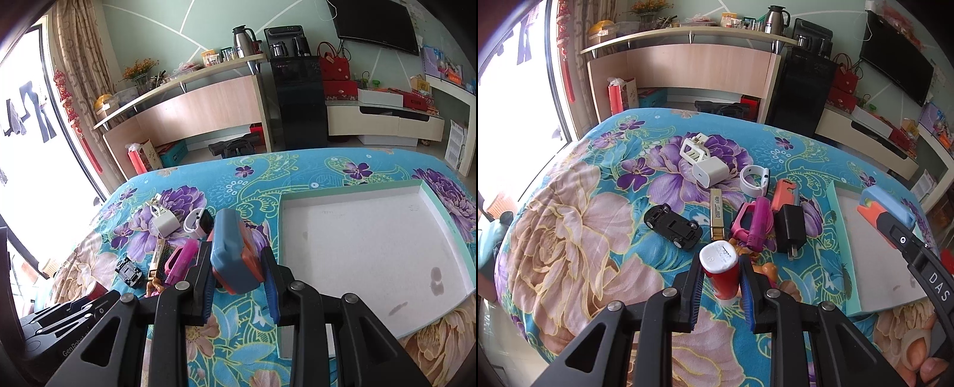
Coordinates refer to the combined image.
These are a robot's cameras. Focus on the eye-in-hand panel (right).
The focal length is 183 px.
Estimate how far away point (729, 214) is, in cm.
25.0
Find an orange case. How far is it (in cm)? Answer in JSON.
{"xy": [784, 190], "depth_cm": 26.5}
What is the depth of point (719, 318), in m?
0.163
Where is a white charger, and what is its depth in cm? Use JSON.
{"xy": [711, 172], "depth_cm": 26.6}
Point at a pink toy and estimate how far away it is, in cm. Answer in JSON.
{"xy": [754, 222], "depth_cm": 21.6}
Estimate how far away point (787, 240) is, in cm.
19.7
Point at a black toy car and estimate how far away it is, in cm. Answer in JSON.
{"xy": [673, 226], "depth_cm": 19.9}
